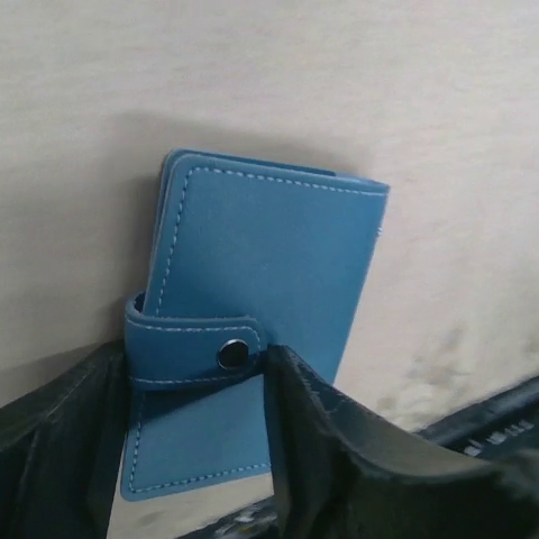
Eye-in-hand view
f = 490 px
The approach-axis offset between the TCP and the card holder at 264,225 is 1.4cm.
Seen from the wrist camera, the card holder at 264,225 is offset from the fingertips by 1.9cm right.
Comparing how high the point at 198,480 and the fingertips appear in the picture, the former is lower.
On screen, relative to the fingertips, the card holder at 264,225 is higher.
